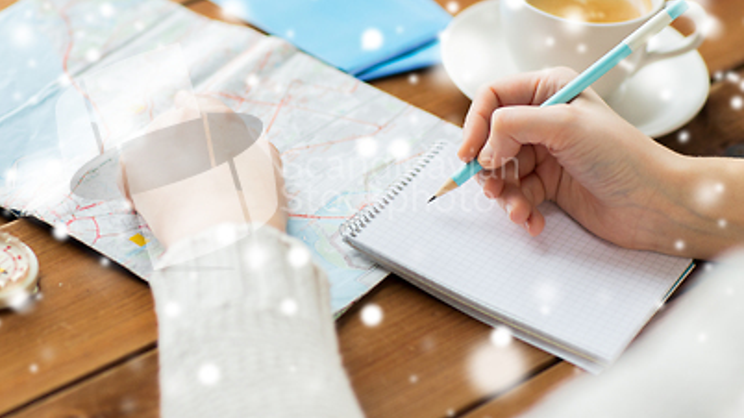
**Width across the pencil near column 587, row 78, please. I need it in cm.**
Approx. 0.7cm

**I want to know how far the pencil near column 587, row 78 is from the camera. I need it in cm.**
Approx. 64.7cm

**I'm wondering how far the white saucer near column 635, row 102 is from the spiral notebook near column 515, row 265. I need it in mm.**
Approx. 151mm

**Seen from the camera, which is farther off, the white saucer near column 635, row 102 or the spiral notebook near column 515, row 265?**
The white saucer

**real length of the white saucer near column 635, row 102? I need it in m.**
Approx. 0.151m

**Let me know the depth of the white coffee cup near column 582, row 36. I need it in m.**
Approx. 0.689m

